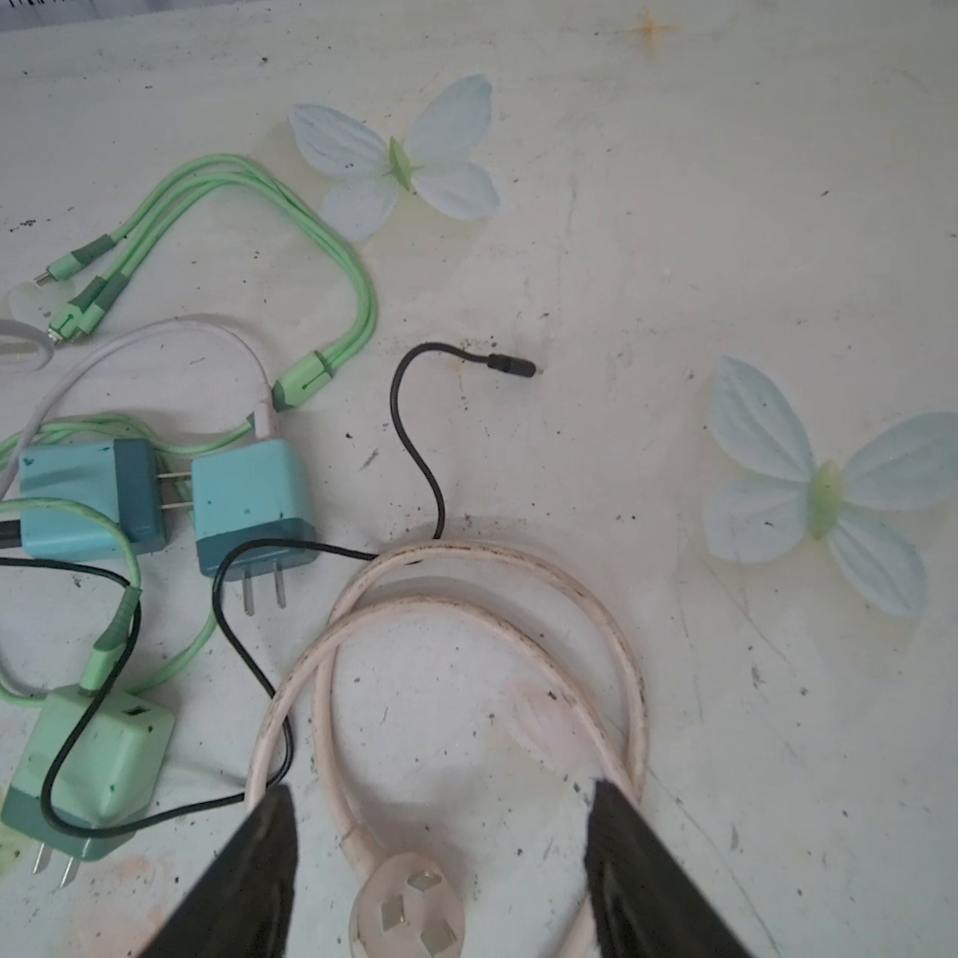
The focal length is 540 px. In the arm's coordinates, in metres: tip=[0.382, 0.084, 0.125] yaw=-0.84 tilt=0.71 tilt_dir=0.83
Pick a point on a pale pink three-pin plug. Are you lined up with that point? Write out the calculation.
Pale pink three-pin plug: at (407, 912)
Where the gripper would land if lowered vertically: (461, 723)
Error right in the picture ≈ -0.017 m
Error up in the picture ≈ -0.049 m
Picture right, in the arm's axes = (cos(yaw), sin(yaw)) = (cos(-0.84), sin(-0.84)) = (0.667, -0.745)
Picture up, in the arm's axes = (-sin(yaw), cos(yaw)) = (0.745, 0.667)
Move = error right * picture right + error up * picture up = -0.017 * (0.667, -0.745) + (-0.049) * (0.745, 0.667) = (-0.048, -0.020) m
Goal = tip + move = (0.382, 0.084) + (-0.048, -0.020) = (0.334, 0.064) m
Length of the move = sqrt((-0.048)^2 + (-0.020)^2) = 0.052 m
Lined up (within 0.02 m)? 0.052 >= 0.02, so no
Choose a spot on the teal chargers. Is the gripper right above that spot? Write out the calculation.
Teal chargers: at (61, 472)
Where the gripper would land if lowered vertically: (461, 723)
Error right in the picture ≈ -0.156 m
Error up in the picture ≈ 0.090 m
Picture right, in the arm's axes = (cos(yaw), sin(yaw)) = (cos(-0.84), sin(-0.84)) = (0.667, -0.745)
Picture up, in the arm's axes = (-sin(yaw), cos(yaw)) = (0.745, 0.667)
Move = error right * picture right + error up * picture up = -0.156 * (0.667, -0.745) + 0.090 * (0.745, 0.667) = (-0.037, 0.176) m
Goal = tip + move = (0.382, 0.084) + (-0.037, 0.176) = (0.345, 0.260) m
Length of the move = sqrt((-0.037)^2 + 0.176^2) = 0.180 m
Lined up (within 0.02 m)? 0.180 >= 0.02, so no
